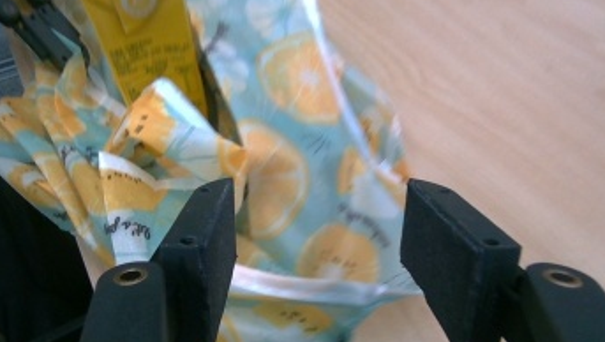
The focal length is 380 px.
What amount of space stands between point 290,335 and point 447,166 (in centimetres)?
14.7

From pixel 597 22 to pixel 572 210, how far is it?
0.215 meters

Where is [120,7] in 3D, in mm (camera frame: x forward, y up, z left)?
(160, 69, 77)

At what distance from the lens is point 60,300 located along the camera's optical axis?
248 mm

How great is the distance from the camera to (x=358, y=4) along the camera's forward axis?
1.131ft

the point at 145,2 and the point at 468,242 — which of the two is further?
the point at 145,2

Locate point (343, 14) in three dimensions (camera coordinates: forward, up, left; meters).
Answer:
(0.334, 0.134, -0.034)

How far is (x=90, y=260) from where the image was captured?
0.627ft

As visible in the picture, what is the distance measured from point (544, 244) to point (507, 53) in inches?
6.62

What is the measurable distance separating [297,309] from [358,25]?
25.1cm

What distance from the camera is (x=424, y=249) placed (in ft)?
0.303

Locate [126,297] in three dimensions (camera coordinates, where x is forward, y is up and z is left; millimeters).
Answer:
(60, -20, 29)

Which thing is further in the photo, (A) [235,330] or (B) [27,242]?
(B) [27,242]

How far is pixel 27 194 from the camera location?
0.200 metres

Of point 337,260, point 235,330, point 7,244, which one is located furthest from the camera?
point 7,244

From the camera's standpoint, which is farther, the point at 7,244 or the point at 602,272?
the point at 7,244

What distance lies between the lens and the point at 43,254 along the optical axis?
264 millimetres

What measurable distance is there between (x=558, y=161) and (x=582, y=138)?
3.1 cm

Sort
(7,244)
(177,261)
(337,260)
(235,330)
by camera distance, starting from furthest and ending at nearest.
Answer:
(7,244)
(337,260)
(235,330)
(177,261)

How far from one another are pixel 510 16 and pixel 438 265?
33.7cm

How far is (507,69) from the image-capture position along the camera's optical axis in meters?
0.300

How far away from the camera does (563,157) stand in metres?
0.251

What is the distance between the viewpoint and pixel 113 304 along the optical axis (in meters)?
0.058
